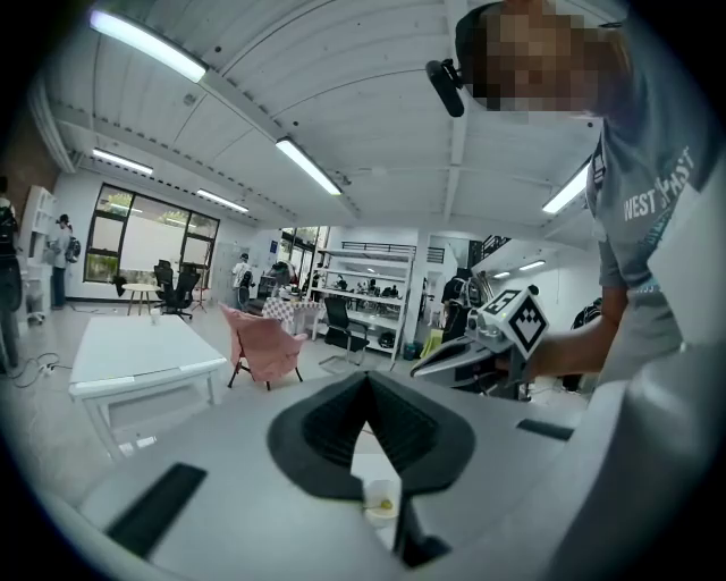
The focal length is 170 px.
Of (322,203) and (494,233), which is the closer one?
(494,233)

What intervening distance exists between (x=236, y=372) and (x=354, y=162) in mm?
2773

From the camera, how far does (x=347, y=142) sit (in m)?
1.647

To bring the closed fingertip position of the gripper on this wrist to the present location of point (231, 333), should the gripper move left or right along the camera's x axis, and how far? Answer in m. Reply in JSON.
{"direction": "left", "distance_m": 1.071}

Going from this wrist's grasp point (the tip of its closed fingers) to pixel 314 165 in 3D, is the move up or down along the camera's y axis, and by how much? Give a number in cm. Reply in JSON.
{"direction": "up", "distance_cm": 147.3}

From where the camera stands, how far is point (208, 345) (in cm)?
62.4

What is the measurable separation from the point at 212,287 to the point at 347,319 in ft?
13.403

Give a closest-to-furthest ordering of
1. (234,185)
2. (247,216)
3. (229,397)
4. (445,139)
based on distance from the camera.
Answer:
(229,397)
(445,139)
(234,185)
(247,216)

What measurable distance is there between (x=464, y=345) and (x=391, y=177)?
2.642 meters

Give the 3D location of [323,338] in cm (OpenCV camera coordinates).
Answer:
(-74.7, 97.5, 323.0)

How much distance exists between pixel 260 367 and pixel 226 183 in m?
3.355

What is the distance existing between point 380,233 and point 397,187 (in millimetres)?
3277

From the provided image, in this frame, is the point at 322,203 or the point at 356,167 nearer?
the point at 356,167

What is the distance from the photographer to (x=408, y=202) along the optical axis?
9.294 ft

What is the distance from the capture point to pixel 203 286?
147.18 inches

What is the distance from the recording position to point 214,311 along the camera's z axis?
3.304 meters

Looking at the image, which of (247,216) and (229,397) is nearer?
(229,397)

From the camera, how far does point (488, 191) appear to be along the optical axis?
1.939 meters

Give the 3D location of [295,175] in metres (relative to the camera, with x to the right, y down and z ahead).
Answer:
(-1.089, -1.865, 2.397)

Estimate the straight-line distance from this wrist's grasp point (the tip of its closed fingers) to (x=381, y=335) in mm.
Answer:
2970

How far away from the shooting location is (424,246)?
306.9cm

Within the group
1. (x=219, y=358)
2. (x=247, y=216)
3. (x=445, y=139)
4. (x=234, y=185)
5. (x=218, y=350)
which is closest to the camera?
(x=219, y=358)

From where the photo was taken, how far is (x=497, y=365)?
168mm

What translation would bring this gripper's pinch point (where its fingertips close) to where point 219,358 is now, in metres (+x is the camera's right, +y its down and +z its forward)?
(-0.602, 0.235, 0.453)

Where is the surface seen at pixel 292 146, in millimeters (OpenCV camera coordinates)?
(-700, -1426, 1351)

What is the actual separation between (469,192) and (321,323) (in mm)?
3499

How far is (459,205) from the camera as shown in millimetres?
2538
